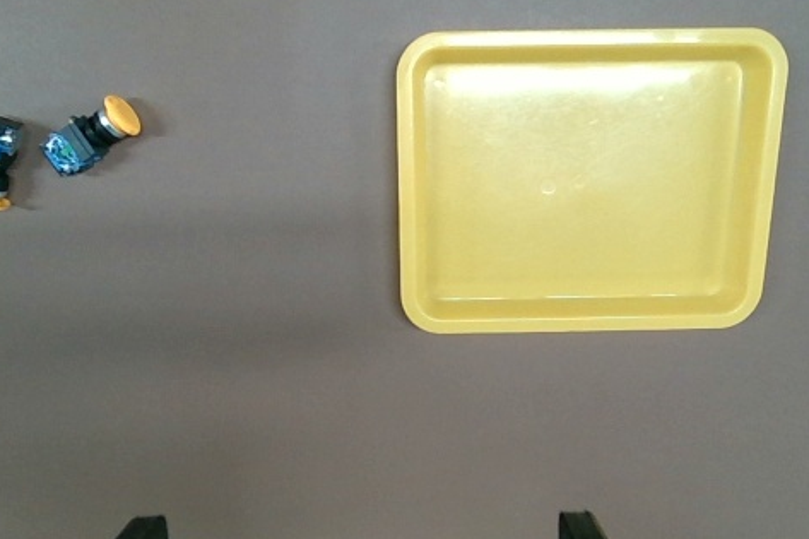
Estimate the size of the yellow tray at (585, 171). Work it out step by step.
Actual size ≈ 33.0 cm
Edges: (398, 183), (773, 178)
Apparent size = sqrt((773 - 398)^2 + (183 - 178)^2) = 375 px
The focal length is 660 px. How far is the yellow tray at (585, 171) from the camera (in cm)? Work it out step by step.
Distance from the camera = focal length * actual size / apparent size = 660 * 33.0 / 375 = 58.1 cm
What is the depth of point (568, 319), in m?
0.610
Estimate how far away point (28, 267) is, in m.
0.628
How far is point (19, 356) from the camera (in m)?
0.650
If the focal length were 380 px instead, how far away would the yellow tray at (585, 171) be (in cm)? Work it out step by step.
Distance from the camera = focal length * actual size / apparent size = 380 * 33.0 / 375 = 33.4 cm
